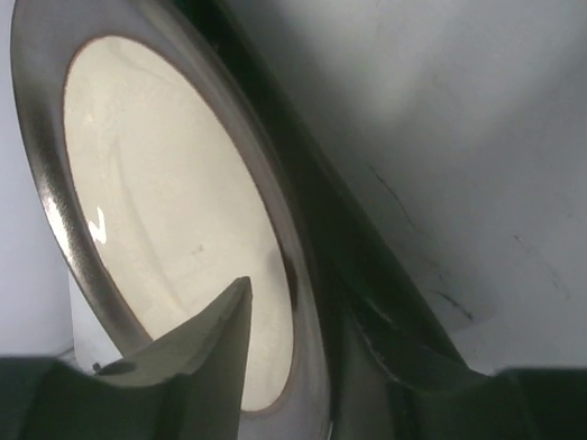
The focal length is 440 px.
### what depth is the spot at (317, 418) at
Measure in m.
0.135 m

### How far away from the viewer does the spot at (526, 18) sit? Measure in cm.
9.4 cm

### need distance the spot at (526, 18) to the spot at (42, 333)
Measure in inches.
31.5 in

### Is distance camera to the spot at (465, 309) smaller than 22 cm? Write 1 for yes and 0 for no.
1

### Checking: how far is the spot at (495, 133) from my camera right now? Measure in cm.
10.7 cm

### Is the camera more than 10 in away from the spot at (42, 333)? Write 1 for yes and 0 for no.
1

